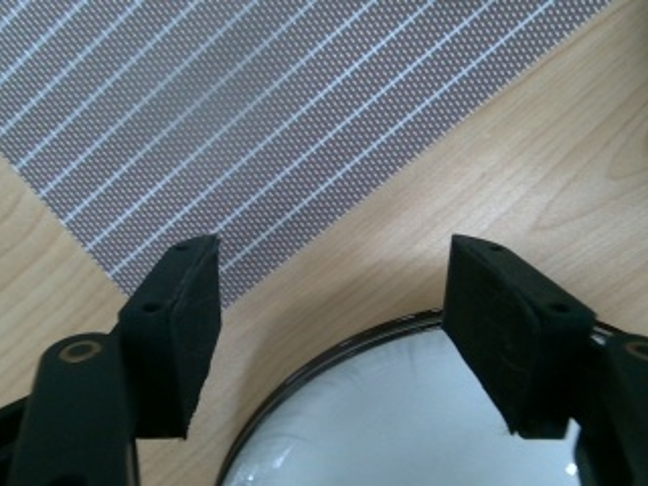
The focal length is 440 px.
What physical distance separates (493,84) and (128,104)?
12.8 cm

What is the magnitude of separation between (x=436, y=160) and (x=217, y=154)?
0.08m

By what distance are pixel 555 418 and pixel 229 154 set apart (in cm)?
12.4

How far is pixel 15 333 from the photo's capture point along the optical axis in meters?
0.16

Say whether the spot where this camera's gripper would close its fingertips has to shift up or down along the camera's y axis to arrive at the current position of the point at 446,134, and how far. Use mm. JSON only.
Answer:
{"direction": "up", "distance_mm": 46}

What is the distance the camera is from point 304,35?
15.1 cm

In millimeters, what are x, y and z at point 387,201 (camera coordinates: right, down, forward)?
(23, -15, 162)

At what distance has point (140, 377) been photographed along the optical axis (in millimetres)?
71

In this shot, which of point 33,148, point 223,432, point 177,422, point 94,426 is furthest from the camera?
point 223,432

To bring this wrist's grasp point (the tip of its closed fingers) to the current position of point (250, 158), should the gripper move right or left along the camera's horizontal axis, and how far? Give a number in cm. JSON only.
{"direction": "left", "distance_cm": 2.8}

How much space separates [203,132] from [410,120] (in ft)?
0.24

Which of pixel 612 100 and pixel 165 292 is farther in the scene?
pixel 612 100

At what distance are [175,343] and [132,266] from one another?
0.337 feet

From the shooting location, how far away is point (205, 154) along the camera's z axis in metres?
0.16

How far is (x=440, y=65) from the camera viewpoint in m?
0.15

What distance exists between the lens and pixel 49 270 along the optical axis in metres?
0.16

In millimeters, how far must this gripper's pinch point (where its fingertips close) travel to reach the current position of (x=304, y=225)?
51

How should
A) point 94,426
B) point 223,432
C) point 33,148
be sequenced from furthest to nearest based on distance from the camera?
point 223,432 > point 33,148 > point 94,426

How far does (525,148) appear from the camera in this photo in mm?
161

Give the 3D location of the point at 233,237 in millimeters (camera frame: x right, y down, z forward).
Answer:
(-34, -2, 161)

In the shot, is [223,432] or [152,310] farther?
[223,432]

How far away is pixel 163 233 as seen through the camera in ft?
0.52

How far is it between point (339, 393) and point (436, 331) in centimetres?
3.5

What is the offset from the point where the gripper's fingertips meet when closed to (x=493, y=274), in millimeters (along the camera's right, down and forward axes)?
(31, -2, -29)

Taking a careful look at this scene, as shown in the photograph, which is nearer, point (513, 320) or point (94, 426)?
point (94, 426)

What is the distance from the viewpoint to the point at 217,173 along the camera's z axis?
157 millimetres

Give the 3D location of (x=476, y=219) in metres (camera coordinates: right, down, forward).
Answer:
(0.055, -0.008, 0.164)
